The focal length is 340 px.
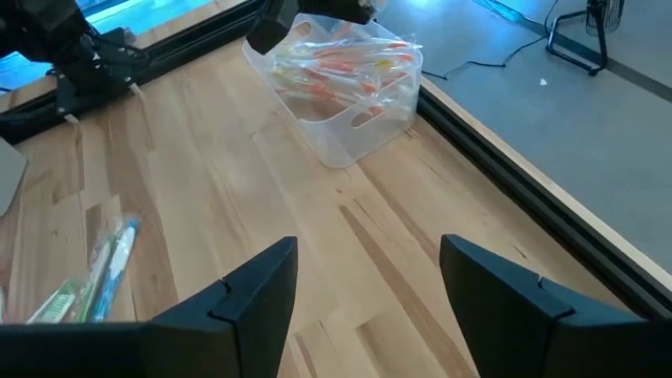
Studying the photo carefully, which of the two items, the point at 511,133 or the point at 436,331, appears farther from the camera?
the point at 511,133

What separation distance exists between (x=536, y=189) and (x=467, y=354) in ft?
0.512

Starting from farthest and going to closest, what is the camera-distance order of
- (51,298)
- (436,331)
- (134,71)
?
(134,71) → (51,298) → (436,331)

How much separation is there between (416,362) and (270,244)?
170 millimetres

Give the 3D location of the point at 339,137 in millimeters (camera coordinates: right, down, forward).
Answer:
(-3, -50, 330)

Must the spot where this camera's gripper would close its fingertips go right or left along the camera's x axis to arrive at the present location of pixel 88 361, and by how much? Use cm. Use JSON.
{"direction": "left", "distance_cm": 3.7}

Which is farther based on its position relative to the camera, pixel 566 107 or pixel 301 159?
pixel 566 107

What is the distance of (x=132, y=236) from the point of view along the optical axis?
376mm

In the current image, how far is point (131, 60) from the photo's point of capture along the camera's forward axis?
1.814ft

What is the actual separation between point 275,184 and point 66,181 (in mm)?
307

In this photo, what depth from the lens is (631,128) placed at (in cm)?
129.4

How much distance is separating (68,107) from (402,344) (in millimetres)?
580

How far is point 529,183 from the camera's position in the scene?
0.307 metres

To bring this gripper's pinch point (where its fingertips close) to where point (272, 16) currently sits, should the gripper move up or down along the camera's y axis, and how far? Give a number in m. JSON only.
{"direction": "up", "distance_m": 0.155}

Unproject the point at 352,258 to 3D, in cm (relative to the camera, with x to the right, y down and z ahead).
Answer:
(0.9, 6.4, 31.3)

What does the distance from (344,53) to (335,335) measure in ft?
0.912

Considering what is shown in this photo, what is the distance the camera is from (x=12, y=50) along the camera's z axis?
1.516ft

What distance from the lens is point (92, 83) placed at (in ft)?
1.706

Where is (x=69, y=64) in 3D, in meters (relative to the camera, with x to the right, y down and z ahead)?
(-0.405, -0.184, 0.498)

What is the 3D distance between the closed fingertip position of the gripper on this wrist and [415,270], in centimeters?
20.1

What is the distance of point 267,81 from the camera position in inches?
16.41

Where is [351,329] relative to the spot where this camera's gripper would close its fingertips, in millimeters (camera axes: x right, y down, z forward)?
(-4, 97, 169)

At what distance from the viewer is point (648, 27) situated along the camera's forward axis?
1.577 meters

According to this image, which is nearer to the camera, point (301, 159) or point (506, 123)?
point (301, 159)

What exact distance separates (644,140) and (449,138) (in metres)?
1.353

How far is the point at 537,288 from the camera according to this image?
2.71 inches

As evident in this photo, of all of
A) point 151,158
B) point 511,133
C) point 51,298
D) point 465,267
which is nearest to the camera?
point 465,267
